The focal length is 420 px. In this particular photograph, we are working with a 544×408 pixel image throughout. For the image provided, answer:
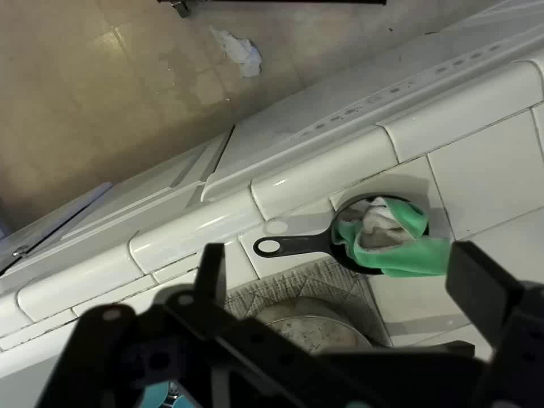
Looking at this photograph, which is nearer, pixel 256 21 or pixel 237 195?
pixel 237 195

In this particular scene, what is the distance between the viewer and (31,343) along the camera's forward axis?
50.7 centimetres

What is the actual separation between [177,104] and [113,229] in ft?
2.752

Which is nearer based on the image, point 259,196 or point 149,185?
point 259,196

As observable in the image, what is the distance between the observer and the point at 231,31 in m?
1.271

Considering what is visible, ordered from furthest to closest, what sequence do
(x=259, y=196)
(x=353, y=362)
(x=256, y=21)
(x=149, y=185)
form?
1. (x=256, y=21)
2. (x=149, y=185)
3. (x=259, y=196)
4. (x=353, y=362)

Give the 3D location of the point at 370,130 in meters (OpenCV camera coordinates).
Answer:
(0.103, -0.077, 0.441)

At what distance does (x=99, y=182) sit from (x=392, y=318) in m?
1.199

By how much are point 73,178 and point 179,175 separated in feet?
2.605

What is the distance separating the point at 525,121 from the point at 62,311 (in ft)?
1.820

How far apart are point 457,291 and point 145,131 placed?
4.391 feet

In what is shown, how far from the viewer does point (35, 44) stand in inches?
50.88

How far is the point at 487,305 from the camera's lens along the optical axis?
13.5cm

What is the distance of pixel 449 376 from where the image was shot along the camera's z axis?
0.292 ft

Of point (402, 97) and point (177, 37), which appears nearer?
point (402, 97)

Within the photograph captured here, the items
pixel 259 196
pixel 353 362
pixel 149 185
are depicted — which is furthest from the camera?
pixel 149 185

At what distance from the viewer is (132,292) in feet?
1.607

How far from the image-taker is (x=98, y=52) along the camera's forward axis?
1298mm

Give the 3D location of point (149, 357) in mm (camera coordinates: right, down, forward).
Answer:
(-33, 41, 111)

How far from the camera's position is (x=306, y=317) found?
0.468 m

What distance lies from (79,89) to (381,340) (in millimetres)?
1242

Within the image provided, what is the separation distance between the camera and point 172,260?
0.476 metres

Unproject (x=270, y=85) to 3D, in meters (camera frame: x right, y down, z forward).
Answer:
(-0.005, -0.376, 1.319)
